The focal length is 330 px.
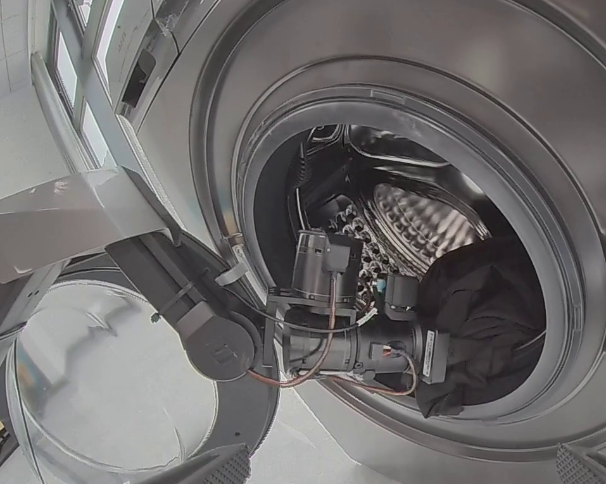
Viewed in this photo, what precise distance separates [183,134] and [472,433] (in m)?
0.415

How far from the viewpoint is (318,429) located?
29.26 inches

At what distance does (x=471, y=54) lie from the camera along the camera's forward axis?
0.123 metres

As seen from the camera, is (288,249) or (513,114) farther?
(288,249)

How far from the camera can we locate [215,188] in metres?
0.345

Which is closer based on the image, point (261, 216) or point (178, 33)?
point (178, 33)

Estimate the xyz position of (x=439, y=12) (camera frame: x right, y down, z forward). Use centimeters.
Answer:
(5.3, -10.4, 12.2)

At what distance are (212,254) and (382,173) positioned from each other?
1.042 feet

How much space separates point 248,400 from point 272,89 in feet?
1.193

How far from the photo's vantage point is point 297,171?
32.5 centimetres

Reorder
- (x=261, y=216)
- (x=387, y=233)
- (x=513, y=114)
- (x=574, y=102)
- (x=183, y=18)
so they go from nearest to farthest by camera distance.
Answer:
1. (x=574, y=102)
2. (x=513, y=114)
3. (x=183, y=18)
4. (x=261, y=216)
5. (x=387, y=233)

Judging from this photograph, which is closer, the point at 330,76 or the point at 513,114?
the point at 513,114

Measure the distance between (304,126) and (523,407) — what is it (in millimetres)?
268

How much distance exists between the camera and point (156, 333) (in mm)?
377

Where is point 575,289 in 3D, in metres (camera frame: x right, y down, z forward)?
(0.143, 0.022, 0.134)

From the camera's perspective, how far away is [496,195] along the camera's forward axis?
0.482ft

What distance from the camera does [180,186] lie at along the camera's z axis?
15.73 inches

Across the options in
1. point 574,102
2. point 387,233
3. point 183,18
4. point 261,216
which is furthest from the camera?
point 387,233

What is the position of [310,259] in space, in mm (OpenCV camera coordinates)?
(6, 13, 262)

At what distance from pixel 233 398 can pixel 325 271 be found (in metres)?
0.256

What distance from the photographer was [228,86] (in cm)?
25.0

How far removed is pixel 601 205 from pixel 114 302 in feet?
1.452

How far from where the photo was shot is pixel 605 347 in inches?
5.19
